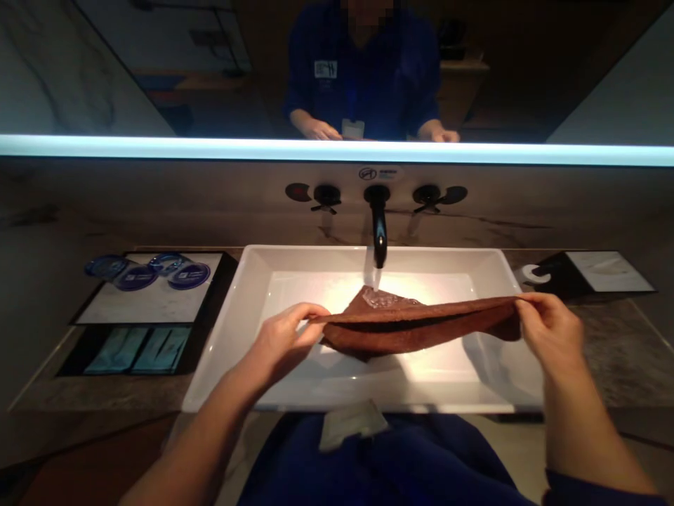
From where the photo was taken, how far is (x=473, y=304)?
0.957ft

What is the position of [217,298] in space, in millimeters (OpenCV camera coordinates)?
(-302, 156, 595)

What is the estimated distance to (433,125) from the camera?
67.7cm

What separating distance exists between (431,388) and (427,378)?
0.209 feet

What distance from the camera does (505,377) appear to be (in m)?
0.418

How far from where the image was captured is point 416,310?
286 millimetres

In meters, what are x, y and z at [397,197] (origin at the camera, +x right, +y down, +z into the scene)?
(0.133, -0.158, 0.477)

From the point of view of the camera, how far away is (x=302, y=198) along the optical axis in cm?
48.1

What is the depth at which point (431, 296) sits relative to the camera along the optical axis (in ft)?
1.999

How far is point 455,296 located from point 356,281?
27.5 centimetres

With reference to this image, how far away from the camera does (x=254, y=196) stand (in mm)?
706

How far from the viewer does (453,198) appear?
0.453m

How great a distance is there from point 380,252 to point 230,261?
0.445 m

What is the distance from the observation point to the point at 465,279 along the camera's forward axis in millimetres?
565

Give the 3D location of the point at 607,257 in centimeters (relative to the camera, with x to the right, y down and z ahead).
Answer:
(66.2, 1.4, 49.3)
